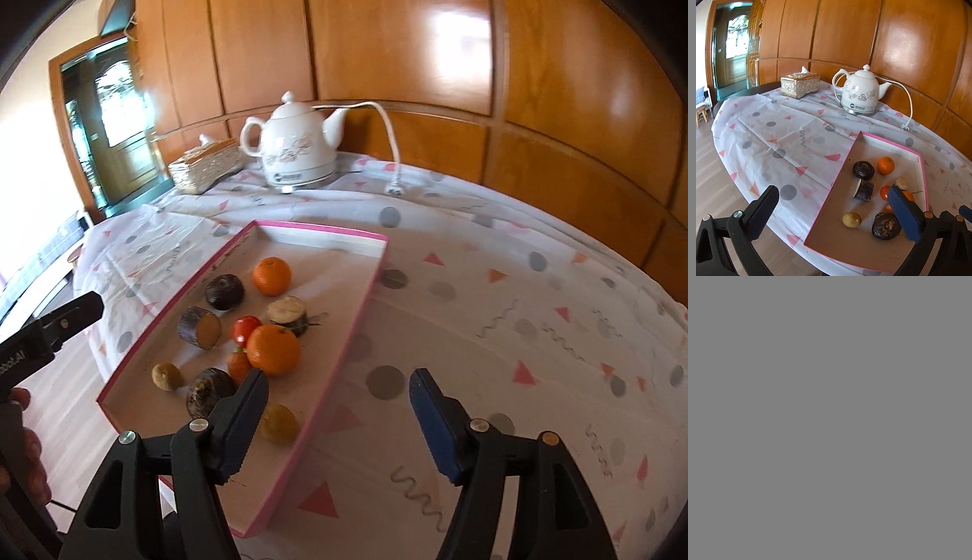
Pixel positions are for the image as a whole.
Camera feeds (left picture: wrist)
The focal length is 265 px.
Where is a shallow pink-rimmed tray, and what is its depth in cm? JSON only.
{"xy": [319, 234], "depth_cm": 32.0}
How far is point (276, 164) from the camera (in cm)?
44.4
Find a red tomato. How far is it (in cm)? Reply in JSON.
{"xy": [246, 329], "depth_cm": 21.7}
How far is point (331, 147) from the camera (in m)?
0.447
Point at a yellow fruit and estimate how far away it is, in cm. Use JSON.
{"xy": [278, 425], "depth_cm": 15.9}
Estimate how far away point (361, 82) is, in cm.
40.1
